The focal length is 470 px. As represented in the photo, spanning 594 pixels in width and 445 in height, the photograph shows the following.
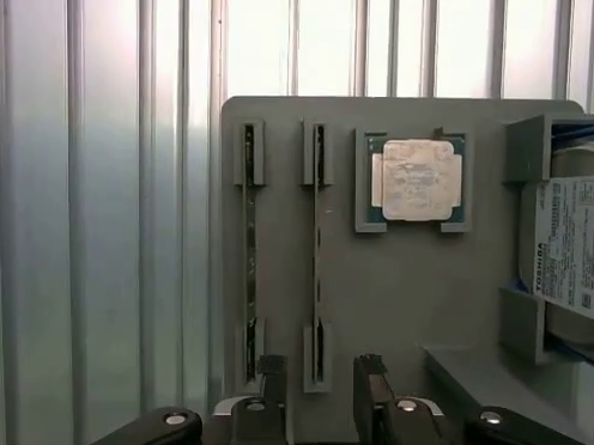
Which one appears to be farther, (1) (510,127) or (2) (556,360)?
(1) (510,127)

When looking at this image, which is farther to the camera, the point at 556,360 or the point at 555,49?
the point at 555,49

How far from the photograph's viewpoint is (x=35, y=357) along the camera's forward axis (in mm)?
271

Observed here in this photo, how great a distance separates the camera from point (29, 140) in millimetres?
264

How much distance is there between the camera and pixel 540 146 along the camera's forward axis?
0.765ft

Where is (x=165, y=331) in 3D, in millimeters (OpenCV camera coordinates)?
(-76, 64, 273)

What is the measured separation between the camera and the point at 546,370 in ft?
0.908

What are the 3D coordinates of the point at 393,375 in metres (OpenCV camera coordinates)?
(0.055, 0.088, 0.269)

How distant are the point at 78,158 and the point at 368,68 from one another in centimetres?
17.2

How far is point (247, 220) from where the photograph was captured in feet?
0.832

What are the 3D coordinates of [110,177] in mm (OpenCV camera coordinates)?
(-106, -25, 267)

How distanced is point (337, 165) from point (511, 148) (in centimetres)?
9.7

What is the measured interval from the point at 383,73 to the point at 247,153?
0.094 m

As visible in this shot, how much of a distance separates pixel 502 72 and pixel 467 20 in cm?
3.6

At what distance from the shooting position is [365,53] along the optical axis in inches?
10.57

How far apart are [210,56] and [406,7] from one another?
4.52 inches

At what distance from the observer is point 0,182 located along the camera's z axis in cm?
26.4

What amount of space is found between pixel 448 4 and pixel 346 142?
0.329 feet

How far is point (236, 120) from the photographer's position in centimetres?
26.1

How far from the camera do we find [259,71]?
26.6 cm
